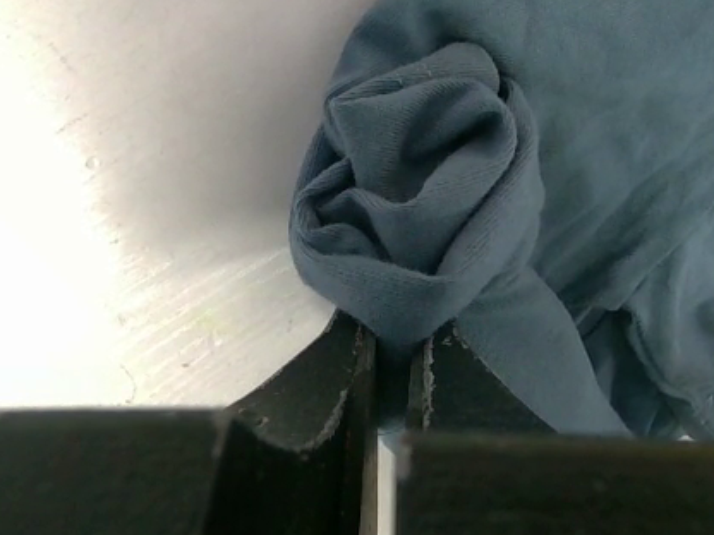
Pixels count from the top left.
Question: Work out how far the gripper fingertips are from the fabric located at x=653, y=132. No need to be exact.
Answer: Roughly 8 centimeters.

